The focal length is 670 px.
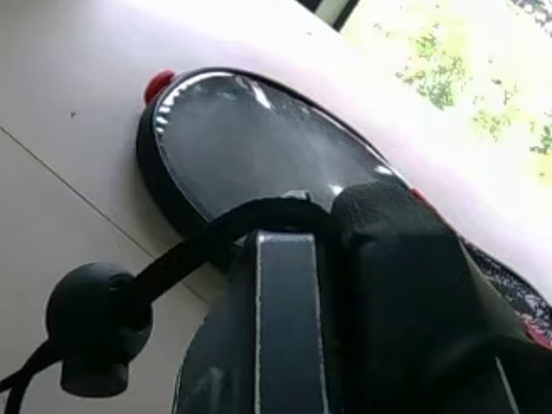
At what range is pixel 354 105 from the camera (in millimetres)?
558

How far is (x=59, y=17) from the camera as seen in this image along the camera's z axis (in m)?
0.398

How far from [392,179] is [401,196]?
0.377m

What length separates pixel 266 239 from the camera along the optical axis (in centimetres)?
7.4

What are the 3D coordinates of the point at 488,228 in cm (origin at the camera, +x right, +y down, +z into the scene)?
(16.4, 1.6, 51.9)

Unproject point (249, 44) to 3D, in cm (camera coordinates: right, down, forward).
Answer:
(-2.1, -13.0, 52.8)

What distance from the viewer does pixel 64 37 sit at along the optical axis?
384mm

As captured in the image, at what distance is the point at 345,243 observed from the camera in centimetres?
7.6

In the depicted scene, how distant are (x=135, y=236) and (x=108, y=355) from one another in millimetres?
204

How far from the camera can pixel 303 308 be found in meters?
0.066

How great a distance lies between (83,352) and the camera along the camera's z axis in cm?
10.1

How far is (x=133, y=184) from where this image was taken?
0.326 metres

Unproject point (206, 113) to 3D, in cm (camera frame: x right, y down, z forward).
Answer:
(-3.9, -5.3, 37.2)

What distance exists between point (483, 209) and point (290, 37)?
0.223 metres

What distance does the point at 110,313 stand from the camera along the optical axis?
0.336 ft

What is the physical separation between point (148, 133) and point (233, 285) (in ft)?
0.891
